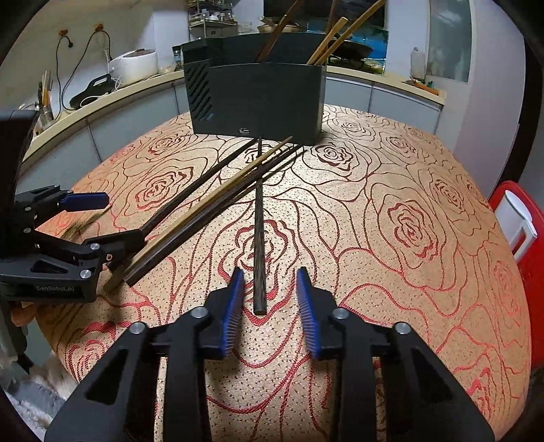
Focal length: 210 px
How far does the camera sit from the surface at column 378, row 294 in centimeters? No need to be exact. roughly 12 centimetres
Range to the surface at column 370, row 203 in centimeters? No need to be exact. roughly 18 centimetres
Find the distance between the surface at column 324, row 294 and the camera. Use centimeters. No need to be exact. roughly 9 centimetres
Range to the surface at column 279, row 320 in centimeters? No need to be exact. roughly 11 centimetres
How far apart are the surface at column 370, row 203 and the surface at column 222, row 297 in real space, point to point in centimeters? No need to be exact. roughly 16 centimetres
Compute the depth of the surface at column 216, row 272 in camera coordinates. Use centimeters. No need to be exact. roughly 13 centimetres
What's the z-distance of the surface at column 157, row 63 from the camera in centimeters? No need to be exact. roughly 80 centimetres
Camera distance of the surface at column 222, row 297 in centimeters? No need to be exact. roughly 9 centimetres
